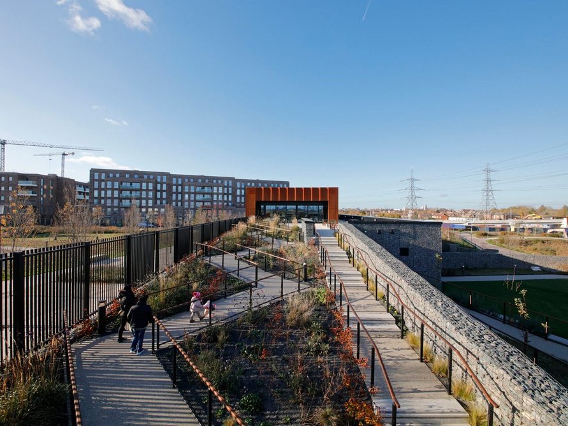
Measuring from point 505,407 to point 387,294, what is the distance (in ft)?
12.9

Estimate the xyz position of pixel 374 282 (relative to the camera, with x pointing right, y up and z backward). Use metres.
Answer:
(3.33, -2.55, -9.51)

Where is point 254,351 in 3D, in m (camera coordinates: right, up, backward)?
(-0.68, -3.27, -6.17)

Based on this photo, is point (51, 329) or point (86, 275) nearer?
point (51, 329)

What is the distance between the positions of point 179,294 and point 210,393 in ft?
18.4

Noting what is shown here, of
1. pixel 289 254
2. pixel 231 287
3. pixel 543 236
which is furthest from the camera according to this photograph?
pixel 543 236

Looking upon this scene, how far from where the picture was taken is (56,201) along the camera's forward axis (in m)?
75.8

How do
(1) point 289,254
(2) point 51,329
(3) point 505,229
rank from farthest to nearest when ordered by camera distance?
(3) point 505,229 > (1) point 289,254 > (2) point 51,329

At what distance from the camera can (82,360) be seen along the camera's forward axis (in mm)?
5507

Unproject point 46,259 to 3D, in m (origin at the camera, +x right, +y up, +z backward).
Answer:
(-5.00, -1.00, -5.62)

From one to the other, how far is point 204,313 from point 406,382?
17.9 feet

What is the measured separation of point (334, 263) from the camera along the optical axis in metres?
11.9

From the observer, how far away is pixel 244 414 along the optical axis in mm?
4441

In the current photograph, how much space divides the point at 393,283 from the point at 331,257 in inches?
173

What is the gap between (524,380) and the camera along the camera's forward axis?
3.77m

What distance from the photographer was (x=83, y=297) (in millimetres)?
6896

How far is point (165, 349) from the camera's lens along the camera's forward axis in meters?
6.15

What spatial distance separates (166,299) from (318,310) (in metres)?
4.95

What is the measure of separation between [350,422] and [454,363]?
98.2 inches

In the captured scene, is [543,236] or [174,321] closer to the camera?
[174,321]

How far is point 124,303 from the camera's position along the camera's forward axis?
21.8 ft

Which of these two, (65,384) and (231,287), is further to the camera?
(231,287)

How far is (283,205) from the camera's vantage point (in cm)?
3798
